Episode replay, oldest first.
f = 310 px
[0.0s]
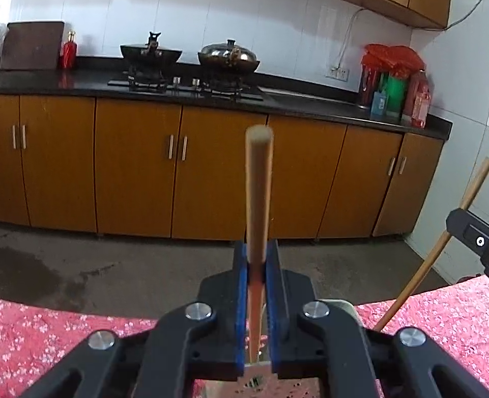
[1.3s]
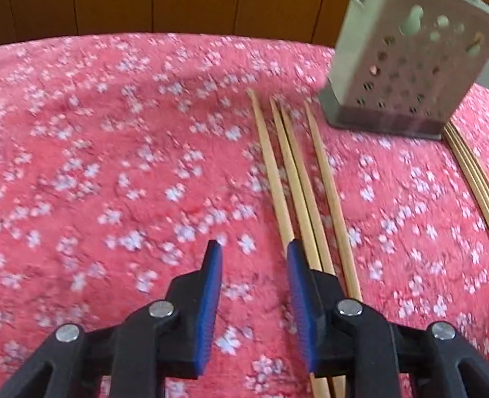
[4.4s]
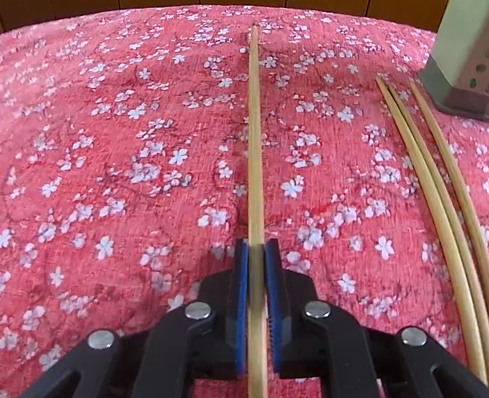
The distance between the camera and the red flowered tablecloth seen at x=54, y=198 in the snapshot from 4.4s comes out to 0.14 m.
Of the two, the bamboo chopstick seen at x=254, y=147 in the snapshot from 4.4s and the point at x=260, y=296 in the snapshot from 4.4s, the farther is the bamboo chopstick seen at x=254, y=147 in the snapshot from 4.4s.
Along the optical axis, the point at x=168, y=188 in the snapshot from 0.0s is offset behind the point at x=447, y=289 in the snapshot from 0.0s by 0.88 m.
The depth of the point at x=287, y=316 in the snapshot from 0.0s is 0.08 m.
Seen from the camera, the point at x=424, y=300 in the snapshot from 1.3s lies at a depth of 0.16 m.
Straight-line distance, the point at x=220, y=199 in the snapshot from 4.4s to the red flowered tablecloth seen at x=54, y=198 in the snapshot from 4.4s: 0.09 m.
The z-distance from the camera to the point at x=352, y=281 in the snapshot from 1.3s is 0.16 m.
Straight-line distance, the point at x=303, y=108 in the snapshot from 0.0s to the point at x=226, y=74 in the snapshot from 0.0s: 0.41 m.
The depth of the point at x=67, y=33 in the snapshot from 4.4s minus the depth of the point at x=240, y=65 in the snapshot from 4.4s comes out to 0.04 m.
